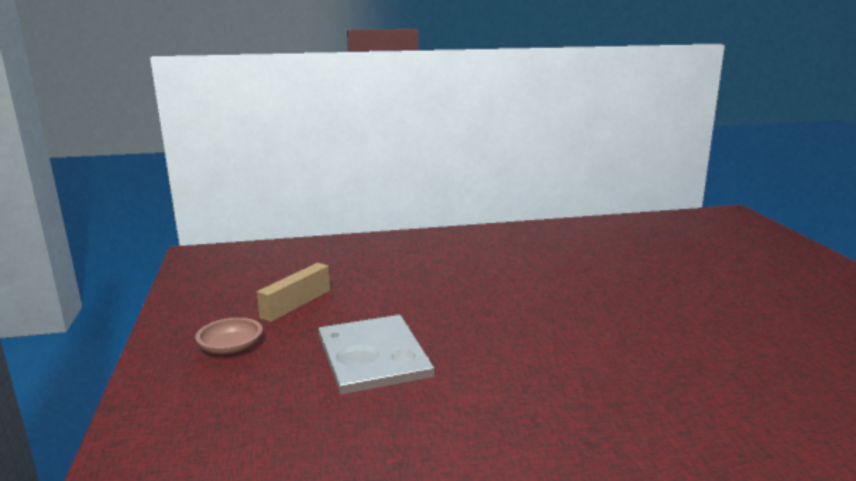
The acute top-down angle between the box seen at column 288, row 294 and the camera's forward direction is 34 deg.
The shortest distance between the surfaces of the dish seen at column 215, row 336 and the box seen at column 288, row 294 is 0.027 m.
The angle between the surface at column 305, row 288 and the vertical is 0 deg.
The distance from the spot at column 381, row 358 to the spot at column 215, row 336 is 0.193 m.
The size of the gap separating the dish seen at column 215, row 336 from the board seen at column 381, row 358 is 0.059 m.
